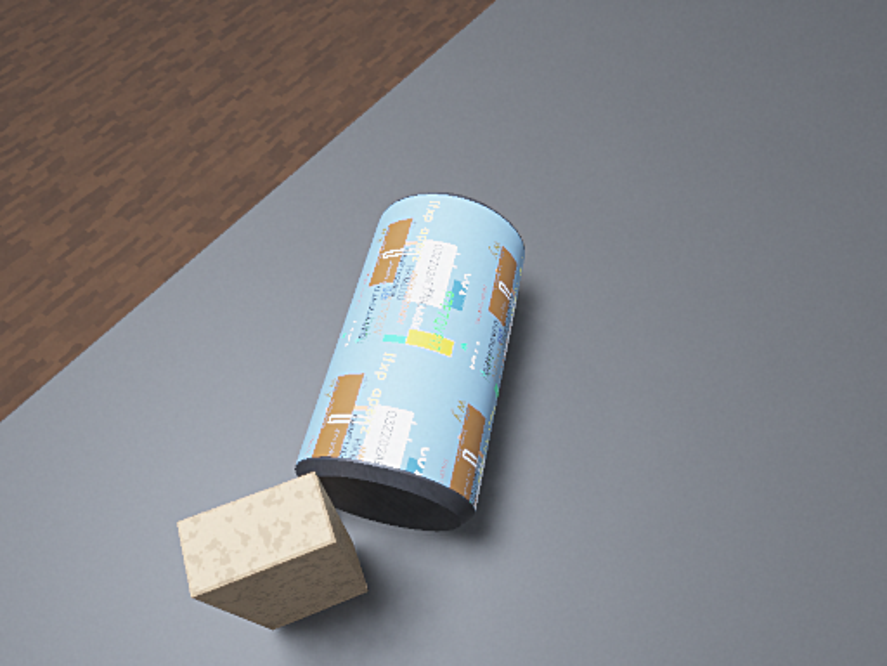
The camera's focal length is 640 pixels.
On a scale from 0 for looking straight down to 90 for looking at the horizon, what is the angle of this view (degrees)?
29 deg
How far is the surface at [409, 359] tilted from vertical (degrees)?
88 deg
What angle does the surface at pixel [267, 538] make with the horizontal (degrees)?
0 deg
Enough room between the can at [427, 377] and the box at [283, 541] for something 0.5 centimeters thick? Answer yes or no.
yes
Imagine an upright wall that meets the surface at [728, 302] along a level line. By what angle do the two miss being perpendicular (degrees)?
0 deg
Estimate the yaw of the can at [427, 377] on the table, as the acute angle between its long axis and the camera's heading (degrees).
12 deg
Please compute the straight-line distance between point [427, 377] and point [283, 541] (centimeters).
7.5 centimeters
